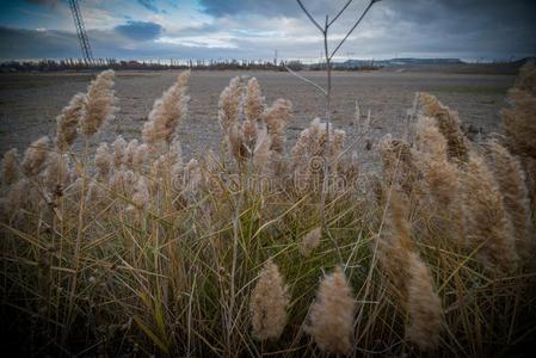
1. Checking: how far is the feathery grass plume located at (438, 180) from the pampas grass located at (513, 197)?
19.2 cm
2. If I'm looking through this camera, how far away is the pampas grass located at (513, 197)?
92.9 cm
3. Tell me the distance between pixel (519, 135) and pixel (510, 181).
36.3 cm
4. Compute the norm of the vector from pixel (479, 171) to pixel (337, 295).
42.7 cm
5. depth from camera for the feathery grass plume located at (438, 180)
89.7 cm
